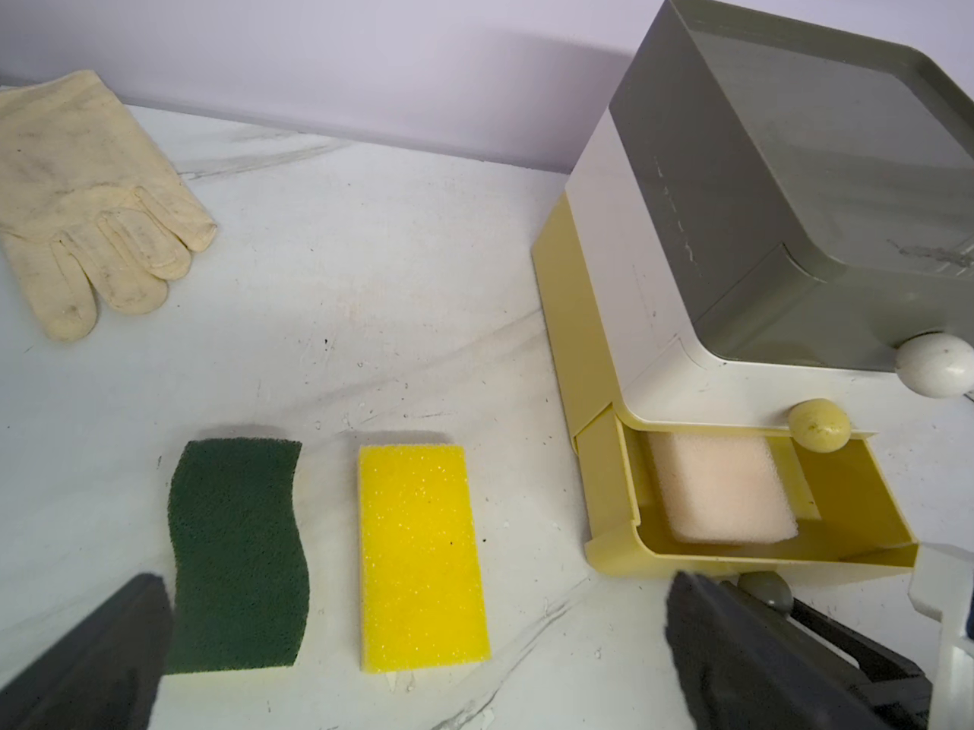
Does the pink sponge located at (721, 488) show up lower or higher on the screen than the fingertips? higher
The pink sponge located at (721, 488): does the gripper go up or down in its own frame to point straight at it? down
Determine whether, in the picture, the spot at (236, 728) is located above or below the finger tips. below
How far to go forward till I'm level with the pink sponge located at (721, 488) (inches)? 6.7 inches
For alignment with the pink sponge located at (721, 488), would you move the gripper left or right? right
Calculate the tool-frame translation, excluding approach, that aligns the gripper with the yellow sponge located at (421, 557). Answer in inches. left by 0.1 inches, down by 6.5 inches
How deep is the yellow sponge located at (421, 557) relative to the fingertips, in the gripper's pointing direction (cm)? 14.2 centimeters
